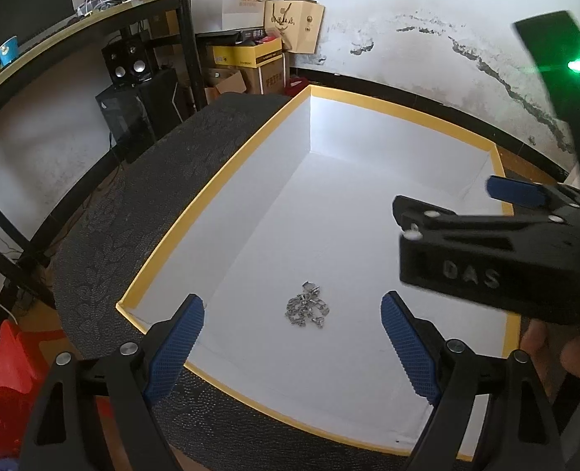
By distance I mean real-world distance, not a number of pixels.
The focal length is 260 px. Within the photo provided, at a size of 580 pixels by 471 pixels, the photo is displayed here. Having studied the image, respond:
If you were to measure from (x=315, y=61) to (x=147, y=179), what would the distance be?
1487mm

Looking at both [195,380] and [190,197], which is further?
[190,197]

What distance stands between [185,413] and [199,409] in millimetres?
15

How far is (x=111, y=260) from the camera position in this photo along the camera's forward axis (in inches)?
10.47

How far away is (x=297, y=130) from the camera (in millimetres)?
292

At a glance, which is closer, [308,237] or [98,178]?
[308,237]

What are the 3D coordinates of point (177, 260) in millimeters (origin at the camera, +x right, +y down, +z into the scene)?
(-81, 18, 172)

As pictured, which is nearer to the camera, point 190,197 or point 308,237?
point 308,237

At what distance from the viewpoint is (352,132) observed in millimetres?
301

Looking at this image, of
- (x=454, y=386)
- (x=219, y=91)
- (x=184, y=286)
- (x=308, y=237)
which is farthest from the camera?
(x=219, y=91)

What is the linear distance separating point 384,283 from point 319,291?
0.220 feet

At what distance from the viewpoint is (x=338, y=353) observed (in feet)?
0.682

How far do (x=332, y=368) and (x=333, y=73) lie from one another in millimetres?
1655

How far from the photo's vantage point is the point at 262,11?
1.036m

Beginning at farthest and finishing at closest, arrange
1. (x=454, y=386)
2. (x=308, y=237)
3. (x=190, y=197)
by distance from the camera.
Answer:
(x=190, y=197) > (x=308, y=237) > (x=454, y=386)

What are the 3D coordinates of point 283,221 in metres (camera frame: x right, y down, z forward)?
(-0.007, -0.016, 0.290)

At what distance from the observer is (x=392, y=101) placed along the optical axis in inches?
52.75

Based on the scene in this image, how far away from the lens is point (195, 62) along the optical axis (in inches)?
27.33

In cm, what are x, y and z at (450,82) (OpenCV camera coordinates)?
(92.8, -87.6, 105.4)

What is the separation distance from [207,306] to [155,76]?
930 mm

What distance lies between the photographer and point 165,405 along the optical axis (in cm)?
17.7

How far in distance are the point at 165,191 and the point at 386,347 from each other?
1.103 feet

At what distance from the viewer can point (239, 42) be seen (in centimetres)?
85.7
